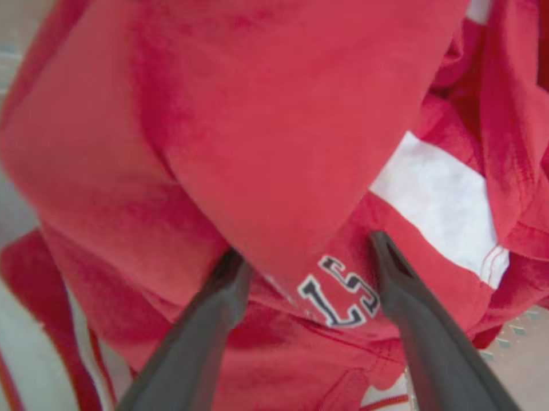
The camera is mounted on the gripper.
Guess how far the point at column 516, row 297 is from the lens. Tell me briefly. Close to 11.6 cm.
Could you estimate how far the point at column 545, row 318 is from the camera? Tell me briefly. Looks like 12.6 cm.
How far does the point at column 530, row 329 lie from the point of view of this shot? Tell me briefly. 12.8 cm from the camera.
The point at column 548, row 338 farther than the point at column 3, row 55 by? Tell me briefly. by 2.2 cm
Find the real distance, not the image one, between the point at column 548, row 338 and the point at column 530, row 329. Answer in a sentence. The distance is about 0.8 cm.
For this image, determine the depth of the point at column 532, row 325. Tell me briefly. About 12.9 cm from the camera.
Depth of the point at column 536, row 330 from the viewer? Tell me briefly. Looks like 12.7 cm.
